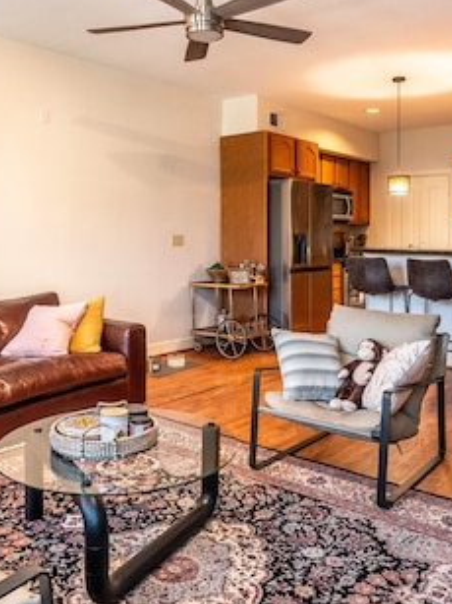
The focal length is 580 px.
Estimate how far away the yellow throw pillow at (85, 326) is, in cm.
388.5
